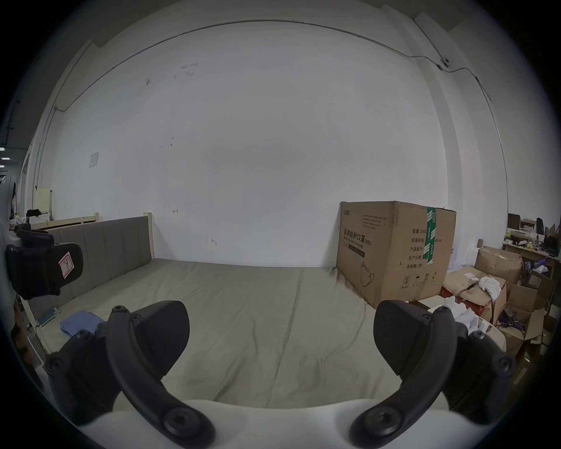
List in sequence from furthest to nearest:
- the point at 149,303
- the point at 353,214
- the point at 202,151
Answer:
1. the point at 202,151
2. the point at 353,214
3. the point at 149,303

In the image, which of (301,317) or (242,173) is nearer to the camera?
(301,317)

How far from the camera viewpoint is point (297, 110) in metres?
1.080

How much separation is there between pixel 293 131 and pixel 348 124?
0.456 m

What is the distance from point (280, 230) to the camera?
117.6 centimetres

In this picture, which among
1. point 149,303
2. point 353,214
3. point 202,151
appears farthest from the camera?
point 202,151

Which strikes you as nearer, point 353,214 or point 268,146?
point 353,214

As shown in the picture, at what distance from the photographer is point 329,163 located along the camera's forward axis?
1136mm

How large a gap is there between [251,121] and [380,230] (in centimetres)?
112.3

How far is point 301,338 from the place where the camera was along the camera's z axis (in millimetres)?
472

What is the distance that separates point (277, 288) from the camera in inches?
33.62

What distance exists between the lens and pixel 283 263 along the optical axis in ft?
3.934

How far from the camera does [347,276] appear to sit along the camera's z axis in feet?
3.238

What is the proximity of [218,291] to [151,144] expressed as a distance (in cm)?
133.9

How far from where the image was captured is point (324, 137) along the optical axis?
3.646 feet

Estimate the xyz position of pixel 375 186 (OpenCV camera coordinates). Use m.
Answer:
(0.756, -0.300, 1.159)

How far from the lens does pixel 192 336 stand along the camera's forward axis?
426 mm

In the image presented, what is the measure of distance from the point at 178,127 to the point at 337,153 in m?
1.297

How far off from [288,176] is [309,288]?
75.1 cm

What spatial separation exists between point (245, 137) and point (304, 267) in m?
1.056

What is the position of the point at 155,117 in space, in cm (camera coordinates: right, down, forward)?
(-113.8, -97.4, 101.4)

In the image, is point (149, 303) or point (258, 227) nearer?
point (149, 303)

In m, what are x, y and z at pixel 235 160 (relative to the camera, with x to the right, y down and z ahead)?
(-0.323, -0.460, 1.108)
